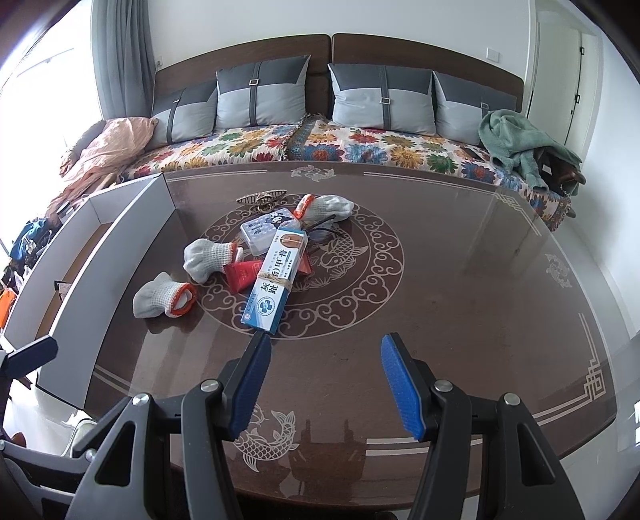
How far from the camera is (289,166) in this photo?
0.627 meters

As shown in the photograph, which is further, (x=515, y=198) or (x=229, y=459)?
(x=515, y=198)

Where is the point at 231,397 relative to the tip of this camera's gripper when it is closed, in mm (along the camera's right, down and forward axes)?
(-33, 6, -56)

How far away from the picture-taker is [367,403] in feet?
0.797

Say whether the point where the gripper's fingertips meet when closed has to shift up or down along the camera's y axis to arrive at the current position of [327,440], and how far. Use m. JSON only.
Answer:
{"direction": "down", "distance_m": 0.136}

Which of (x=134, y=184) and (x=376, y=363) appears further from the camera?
(x=134, y=184)

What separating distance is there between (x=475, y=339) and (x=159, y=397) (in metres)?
0.428

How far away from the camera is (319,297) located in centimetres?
34.0

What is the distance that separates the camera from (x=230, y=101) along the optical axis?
1096mm

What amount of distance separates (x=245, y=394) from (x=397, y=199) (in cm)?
51.0

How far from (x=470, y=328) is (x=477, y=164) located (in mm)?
948

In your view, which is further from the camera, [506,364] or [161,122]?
[161,122]

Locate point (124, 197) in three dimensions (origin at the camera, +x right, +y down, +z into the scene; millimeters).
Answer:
(-505, -198, 447)

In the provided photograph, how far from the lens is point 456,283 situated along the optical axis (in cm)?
35.1

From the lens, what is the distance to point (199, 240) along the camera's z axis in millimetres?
348

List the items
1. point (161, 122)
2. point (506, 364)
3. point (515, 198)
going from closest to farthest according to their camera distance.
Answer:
point (506, 364) < point (515, 198) < point (161, 122)

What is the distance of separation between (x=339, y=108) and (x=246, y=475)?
4.718 ft

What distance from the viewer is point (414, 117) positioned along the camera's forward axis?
1.037 meters

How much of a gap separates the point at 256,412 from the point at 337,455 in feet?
0.328

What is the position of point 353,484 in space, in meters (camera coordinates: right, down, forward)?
(0.029, 0.213, 0.181)

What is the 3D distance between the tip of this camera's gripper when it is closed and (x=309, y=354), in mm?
166

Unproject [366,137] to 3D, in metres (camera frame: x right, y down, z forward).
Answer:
(0.193, -0.626, 0.989)

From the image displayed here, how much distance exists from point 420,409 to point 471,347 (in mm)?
272

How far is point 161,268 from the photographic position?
380 mm

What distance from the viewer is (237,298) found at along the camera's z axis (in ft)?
1.108

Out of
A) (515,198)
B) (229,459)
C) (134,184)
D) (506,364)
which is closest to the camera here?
(229,459)

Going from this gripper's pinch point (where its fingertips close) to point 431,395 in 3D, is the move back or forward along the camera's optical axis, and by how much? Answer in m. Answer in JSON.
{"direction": "back", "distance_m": 0.056}
